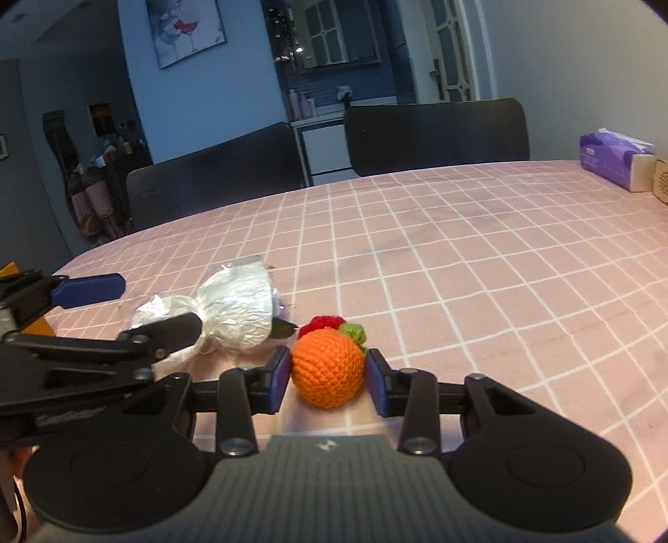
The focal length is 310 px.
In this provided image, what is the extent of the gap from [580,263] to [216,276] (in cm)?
31.1

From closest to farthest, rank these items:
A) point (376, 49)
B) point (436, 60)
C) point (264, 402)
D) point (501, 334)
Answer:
point (264, 402), point (501, 334), point (436, 60), point (376, 49)

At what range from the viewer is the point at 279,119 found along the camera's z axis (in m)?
1.598

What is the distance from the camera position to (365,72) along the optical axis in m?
1.938

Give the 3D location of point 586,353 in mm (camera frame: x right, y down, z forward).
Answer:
(164, 46, 147)

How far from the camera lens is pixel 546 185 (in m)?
0.385

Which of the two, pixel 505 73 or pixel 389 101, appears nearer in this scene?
pixel 505 73

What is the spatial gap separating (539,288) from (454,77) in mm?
1567

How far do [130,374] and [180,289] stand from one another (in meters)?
0.249

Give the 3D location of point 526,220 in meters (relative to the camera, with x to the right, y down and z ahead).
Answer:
(0.224, -0.070, 0.304)

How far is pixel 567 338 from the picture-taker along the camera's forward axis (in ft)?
0.533

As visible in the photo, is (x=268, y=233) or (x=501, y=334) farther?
(x=268, y=233)

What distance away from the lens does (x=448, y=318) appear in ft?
0.680

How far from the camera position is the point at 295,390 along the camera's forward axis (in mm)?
177

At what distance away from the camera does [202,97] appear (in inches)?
58.76

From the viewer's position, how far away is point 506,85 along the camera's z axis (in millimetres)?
757

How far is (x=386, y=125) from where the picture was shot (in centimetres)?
57.2

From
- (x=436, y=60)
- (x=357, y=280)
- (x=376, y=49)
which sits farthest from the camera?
(x=376, y=49)

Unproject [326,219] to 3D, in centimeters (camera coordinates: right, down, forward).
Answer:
(-0.6, -7.9, 39.4)

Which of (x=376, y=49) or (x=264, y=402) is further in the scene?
(x=376, y=49)

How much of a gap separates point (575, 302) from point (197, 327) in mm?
258

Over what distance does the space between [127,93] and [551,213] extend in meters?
4.445

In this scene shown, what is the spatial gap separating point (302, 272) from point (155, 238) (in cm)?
36.6
